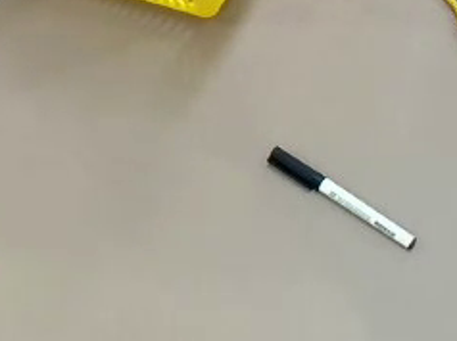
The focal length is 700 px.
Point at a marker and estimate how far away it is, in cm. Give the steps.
Pixel: (283, 159)
Opposite edges: (270, 153), (413, 243)
Size in the image = √((413 − 270)² + (243 − 153)²) = 169 px
Real size ≈ 13.5 cm
Depth = focal length × real size / size in the image = 700 × 13.5 / 169 = 55.9 cm
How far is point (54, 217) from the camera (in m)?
0.58
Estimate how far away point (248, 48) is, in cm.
61.7
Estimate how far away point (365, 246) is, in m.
0.53
